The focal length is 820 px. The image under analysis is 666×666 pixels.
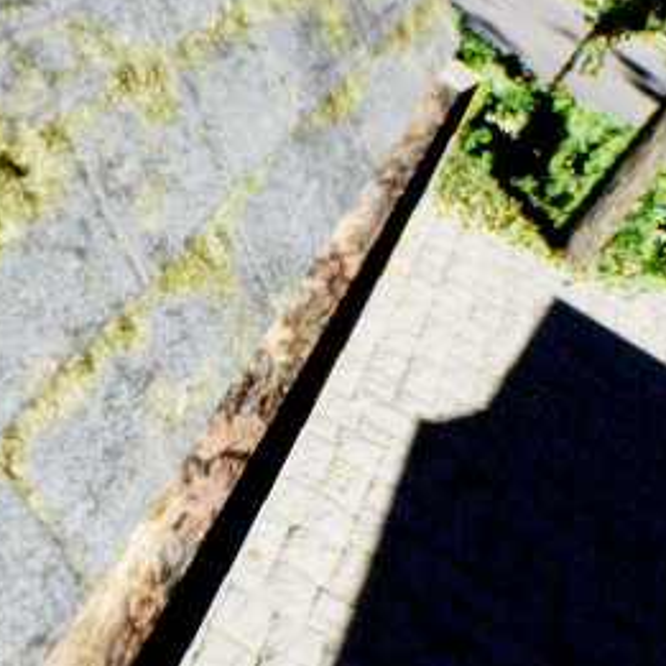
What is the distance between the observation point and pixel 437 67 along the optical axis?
3756 millimetres

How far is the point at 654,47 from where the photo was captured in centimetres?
2495

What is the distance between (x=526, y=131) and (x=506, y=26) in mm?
7968

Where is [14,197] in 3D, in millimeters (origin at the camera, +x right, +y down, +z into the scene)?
(-500, -208, 1248)

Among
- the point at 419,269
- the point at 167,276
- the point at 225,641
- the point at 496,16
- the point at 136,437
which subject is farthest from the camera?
the point at 496,16

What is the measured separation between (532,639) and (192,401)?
582cm

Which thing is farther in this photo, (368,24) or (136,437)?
(368,24)

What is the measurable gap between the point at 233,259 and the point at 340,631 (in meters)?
4.51

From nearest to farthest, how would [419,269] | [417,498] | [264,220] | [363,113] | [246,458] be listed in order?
[246,458]
[264,220]
[363,113]
[417,498]
[419,269]

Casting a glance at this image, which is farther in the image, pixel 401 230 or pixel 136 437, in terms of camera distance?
pixel 401 230

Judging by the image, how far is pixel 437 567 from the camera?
6.64 metres

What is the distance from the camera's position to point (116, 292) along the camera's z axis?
142cm

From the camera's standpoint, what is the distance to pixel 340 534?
20.9ft

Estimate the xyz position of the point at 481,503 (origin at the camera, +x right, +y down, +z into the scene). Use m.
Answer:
(1.29, 1.57, 7.49)

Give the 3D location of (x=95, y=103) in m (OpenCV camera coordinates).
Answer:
(-0.44, -0.41, 1.50)

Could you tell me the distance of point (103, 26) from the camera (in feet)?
5.16

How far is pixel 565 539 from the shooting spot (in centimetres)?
770

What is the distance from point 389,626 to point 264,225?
4672 mm

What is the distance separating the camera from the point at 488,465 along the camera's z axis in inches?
313

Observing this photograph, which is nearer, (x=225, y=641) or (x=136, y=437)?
(x=136, y=437)

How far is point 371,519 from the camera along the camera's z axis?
21.9 ft

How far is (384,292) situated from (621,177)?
4.10 metres

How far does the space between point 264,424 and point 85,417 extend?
0.75 meters
